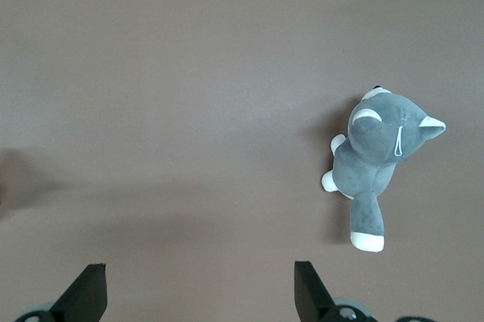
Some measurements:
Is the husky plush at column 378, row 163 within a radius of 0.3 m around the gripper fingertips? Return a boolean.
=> false
